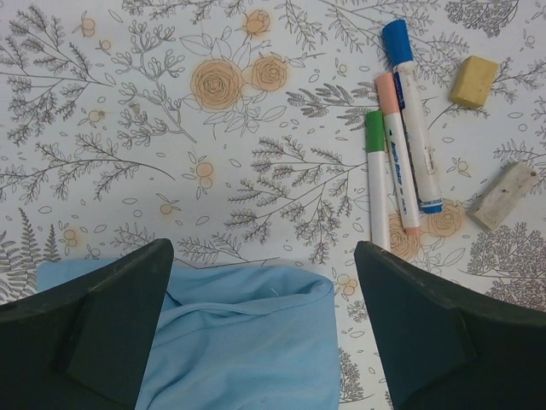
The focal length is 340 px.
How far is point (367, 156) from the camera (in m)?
0.257
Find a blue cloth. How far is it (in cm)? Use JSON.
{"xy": [245, 341], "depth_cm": 22.6}
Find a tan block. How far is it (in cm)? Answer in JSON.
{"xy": [479, 72], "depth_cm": 24.2}
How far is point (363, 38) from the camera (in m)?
0.254
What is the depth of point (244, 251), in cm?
26.0
